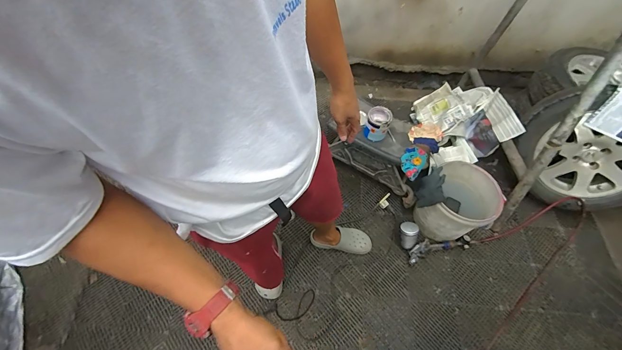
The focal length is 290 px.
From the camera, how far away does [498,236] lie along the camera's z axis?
1.400m

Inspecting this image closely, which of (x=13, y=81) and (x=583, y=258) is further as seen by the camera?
(x=583, y=258)

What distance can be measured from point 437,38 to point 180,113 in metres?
1.959

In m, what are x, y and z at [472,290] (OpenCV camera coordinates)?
(0.717, 0.511, 1.285)

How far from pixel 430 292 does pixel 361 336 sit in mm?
360

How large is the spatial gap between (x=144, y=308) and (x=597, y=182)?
80.57 inches

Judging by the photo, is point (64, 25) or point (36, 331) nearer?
point (64, 25)

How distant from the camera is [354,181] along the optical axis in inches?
61.80

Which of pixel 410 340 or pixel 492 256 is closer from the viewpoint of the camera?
pixel 410 340

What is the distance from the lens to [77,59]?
188mm

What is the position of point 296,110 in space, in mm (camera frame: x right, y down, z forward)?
(-18, -82, 366)

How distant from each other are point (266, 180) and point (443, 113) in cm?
146.2

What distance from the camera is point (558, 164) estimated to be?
1.315 m

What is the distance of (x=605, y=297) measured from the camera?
1267 mm

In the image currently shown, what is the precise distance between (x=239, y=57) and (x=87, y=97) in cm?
12.6

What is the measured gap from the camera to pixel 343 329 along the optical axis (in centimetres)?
119.4

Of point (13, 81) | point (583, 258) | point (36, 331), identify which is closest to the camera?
point (13, 81)

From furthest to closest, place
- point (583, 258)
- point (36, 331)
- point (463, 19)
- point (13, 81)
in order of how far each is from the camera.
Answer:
point (463, 19)
point (583, 258)
point (36, 331)
point (13, 81)

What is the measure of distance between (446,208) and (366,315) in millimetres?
558

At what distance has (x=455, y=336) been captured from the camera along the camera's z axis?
1.193 metres

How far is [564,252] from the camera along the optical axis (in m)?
1.368

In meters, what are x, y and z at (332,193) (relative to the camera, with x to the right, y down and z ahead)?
(0.064, 0.057, 0.876)

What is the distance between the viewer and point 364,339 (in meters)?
1.182
